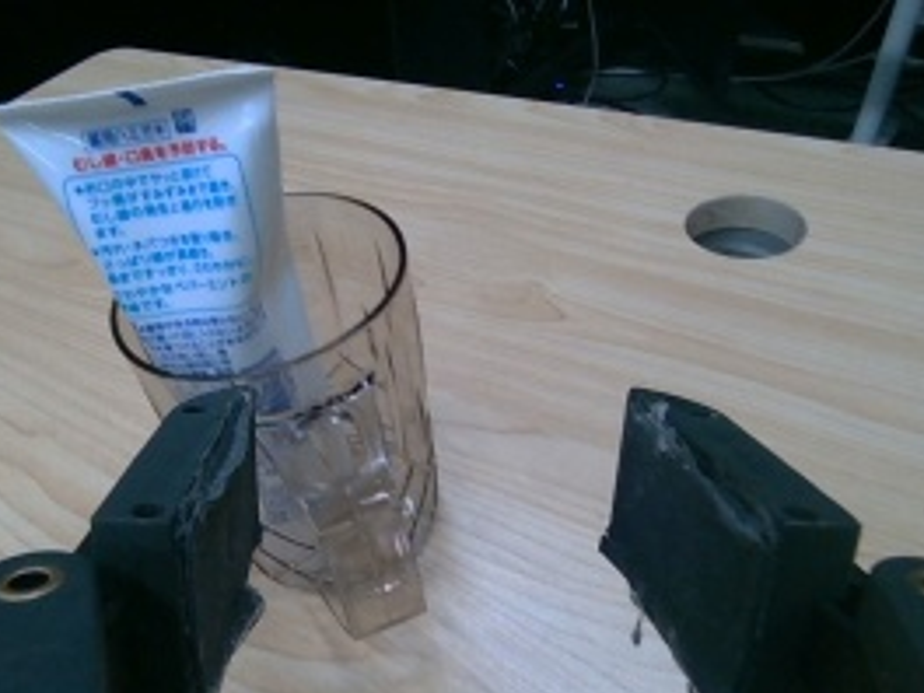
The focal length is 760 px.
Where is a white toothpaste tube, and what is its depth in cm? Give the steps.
Position in the image: (152, 155)
Endpoints: (128, 88), (172, 372)
Size in pixels = √((172 - 128)² + (372 - 88)²) = 287 px
Actual size ≈ 6.2 cm
Distance = focal length · actual size / size in pixels = 760 · 6.2 / 287 = 16.4 cm
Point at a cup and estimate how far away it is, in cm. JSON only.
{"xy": [348, 491], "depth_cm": 19.8}
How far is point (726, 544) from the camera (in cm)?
7.8
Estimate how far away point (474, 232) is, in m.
0.369
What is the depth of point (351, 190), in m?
0.414
